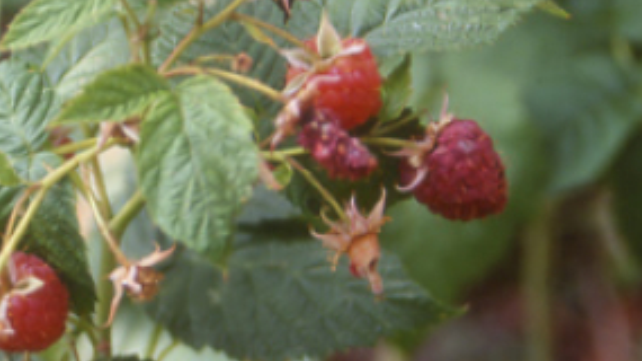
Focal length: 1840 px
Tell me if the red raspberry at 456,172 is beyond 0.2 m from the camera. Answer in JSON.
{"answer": true}
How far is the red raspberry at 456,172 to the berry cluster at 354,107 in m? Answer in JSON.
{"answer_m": 0.020}
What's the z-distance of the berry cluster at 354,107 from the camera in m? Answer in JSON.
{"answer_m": 0.251}
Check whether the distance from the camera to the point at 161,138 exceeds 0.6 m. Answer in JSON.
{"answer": false}
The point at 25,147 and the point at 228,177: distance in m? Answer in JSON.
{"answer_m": 0.037}
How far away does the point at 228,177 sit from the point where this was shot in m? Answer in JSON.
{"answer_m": 0.242}
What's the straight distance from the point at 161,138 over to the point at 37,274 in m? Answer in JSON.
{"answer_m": 0.031}
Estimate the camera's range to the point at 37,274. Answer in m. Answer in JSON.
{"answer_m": 0.264}
